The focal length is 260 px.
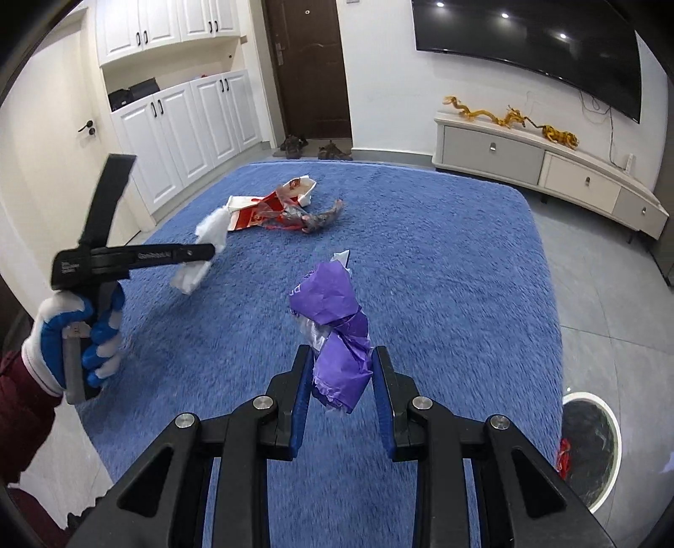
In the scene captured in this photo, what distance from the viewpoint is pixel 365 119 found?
59.94 inches

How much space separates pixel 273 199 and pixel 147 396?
11.28 inches

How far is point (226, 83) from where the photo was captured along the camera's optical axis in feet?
5.34

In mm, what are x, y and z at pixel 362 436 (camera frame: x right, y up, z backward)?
(13, -99, -152)

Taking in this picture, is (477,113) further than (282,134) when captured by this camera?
No

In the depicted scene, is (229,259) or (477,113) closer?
(229,259)

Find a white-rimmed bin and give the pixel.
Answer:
(592,447)

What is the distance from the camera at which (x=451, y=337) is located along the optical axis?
197 millimetres

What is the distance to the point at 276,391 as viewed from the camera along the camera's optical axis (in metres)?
0.08

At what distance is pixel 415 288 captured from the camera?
23.6cm

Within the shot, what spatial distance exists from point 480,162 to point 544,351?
53.85 inches

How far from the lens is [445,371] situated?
17.7 centimetres

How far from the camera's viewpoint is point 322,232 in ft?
1.03

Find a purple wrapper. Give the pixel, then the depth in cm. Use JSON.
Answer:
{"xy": [337, 333], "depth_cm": 10.8}

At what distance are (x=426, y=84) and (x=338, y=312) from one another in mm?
1727

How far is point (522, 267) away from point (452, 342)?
13.9cm

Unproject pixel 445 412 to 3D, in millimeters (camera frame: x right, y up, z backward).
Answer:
(32, -39, -70)

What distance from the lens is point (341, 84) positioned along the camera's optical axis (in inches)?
72.07

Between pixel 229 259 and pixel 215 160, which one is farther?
pixel 215 160
